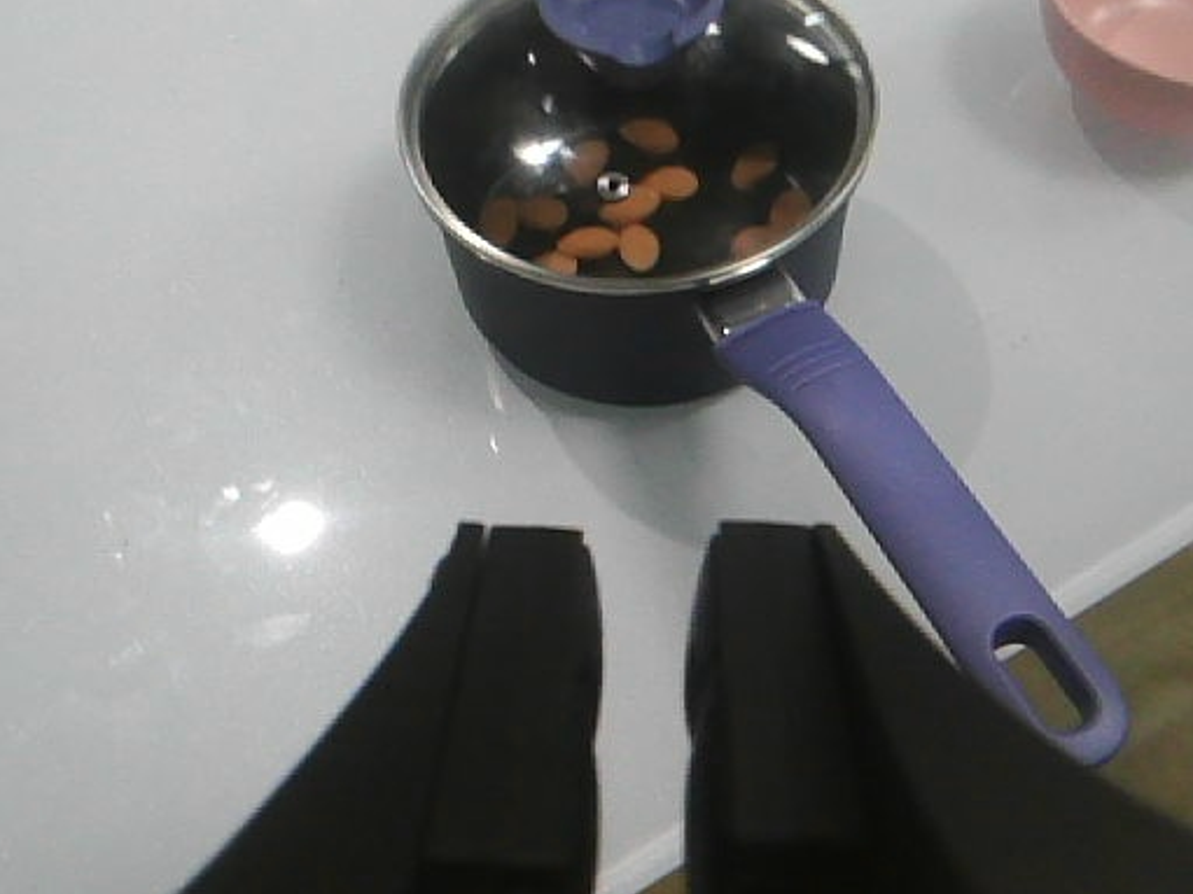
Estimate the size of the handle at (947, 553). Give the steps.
Physical size ≈ 16.0 cm
Edge pixels: (762, 316), (1106, 758)
Apparent size = √((1106 - 762)² + (758 - 316)²) = 560 px
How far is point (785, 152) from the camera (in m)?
0.480
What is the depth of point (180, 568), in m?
0.416
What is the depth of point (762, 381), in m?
0.348
